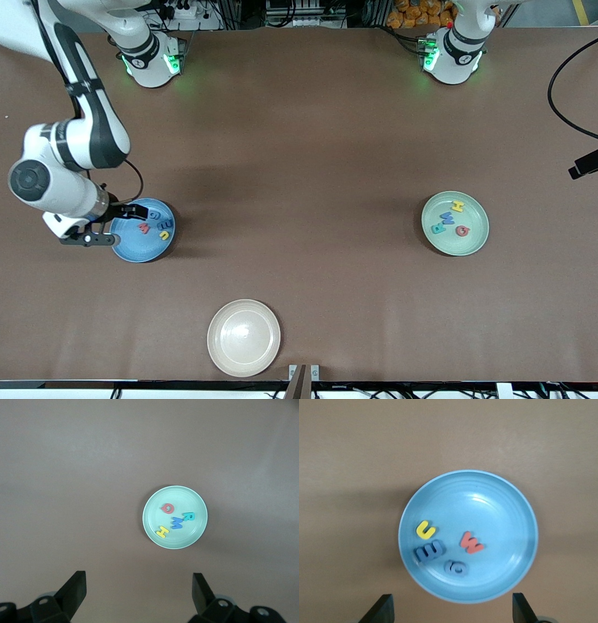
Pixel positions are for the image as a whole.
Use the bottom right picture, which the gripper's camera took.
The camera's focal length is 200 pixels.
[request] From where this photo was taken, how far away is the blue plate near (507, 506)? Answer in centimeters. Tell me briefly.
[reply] In camera coordinates, the blue plate near (507, 506) has a depth of 29 centimeters.
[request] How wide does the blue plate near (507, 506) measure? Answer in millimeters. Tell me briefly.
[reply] In reality, the blue plate near (507, 506) is 197 millimeters wide.
